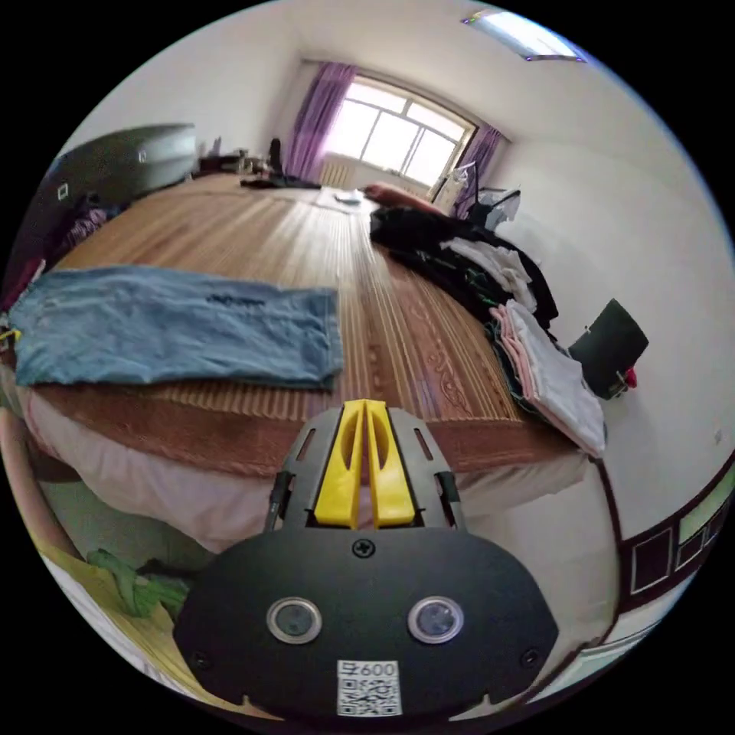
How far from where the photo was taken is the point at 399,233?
0.57m

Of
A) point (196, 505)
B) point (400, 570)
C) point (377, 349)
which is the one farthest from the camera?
point (377, 349)

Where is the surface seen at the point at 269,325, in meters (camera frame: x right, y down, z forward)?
(-0.132, -0.075, 0.285)

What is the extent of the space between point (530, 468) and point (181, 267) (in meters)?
0.74

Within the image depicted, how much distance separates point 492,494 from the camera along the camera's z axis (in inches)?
11.03

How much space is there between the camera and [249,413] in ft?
0.70

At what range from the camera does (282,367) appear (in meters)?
0.25

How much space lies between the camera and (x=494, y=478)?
25.6 centimetres

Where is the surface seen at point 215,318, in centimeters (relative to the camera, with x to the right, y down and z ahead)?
(-21.0, -8.5, 26.1)

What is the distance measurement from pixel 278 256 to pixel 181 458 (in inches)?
17.50

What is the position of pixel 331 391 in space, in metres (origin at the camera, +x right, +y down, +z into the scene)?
(-0.038, 0.016, 0.261)

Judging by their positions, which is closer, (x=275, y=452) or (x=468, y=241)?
(x=275, y=452)

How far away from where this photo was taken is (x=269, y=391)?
0.23 m

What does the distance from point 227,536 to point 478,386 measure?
1.255 feet

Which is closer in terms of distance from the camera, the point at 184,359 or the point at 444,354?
the point at 184,359

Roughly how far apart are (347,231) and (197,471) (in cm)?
77.2

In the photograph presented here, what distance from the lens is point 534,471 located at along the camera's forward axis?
28.1 centimetres

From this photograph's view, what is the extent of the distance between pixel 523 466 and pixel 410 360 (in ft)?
0.79

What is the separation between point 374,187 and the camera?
1.12 metres

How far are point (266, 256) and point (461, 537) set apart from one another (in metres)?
0.54

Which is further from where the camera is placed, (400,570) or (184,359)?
(184,359)

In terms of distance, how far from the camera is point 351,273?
0.46 metres

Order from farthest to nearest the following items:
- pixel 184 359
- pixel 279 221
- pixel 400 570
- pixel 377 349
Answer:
1. pixel 279 221
2. pixel 377 349
3. pixel 184 359
4. pixel 400 570
